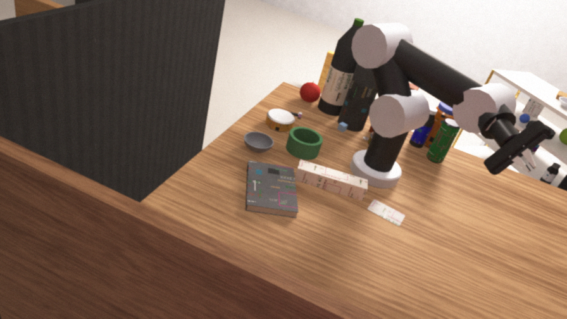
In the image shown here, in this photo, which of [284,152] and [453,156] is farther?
[453,156]

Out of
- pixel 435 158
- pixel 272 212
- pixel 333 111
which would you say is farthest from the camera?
pixel 333 111

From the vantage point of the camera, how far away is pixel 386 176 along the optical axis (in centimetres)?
115.3

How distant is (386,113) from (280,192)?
0.33m

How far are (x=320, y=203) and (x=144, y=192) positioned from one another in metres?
0.76

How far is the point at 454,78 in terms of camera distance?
1037 mm

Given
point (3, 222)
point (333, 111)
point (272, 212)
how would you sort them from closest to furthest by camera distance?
point (3, 222) → point (272, 212) → point (333, 111)

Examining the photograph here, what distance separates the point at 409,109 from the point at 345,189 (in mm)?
247

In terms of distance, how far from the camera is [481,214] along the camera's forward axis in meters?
1.18

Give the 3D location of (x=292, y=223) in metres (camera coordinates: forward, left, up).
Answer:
(0.969, -0.020, -0.142)

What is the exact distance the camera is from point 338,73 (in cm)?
137.7

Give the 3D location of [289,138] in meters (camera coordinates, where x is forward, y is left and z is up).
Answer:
(1.197, -0.016, 0.056)

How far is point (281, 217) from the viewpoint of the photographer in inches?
38.49

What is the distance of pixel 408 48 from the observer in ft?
3.47

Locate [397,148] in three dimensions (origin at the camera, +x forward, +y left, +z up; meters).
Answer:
(1.130, -0.293, 0.029)

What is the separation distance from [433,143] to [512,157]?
1.280ft

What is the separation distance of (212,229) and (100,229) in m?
0.43

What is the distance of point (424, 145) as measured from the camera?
1430mm

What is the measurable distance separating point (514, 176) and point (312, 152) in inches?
27.30

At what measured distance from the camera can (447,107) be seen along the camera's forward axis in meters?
1.35

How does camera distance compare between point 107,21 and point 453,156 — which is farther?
point 453,156

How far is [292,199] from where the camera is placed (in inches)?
39.83
